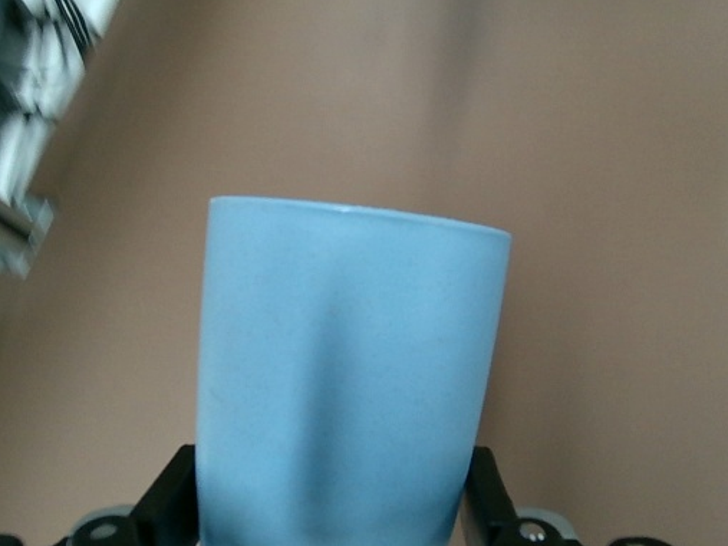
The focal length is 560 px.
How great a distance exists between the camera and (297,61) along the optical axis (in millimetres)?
607

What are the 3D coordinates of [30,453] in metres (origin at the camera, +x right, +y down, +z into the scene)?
(-0.287, 0.155, 0.484)

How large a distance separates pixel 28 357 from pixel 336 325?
0.509 m

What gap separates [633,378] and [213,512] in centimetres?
45.6

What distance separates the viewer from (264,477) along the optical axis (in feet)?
0.369

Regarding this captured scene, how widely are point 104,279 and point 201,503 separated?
45.5 centimetres

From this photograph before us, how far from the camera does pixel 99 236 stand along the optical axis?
1.782 feet

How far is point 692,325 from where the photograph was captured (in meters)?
0.494

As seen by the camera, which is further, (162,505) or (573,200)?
(573,200)

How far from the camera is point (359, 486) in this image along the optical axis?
112 millimetres

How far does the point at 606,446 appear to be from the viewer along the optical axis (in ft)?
1.601

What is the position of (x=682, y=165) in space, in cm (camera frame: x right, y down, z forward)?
(32.3, -10.9, 55.4)

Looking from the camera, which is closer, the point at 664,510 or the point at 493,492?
the point at 493,492

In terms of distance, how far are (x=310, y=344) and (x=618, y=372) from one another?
458 mm

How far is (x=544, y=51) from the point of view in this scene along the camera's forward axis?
599mm

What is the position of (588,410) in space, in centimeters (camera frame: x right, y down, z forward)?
(19.9, 12.2, 49.4)

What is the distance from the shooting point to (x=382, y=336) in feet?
0.345

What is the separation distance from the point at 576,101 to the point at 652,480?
37.6cm

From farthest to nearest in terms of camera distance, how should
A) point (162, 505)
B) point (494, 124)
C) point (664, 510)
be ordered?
point (494, 124), point (664, 510), point (162, 505)

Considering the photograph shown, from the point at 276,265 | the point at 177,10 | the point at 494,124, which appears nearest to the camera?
the point at 276,265

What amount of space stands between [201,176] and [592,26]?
45.8 cm

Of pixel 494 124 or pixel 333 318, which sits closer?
pixel 333 318

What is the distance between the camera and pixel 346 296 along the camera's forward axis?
4.01 inches
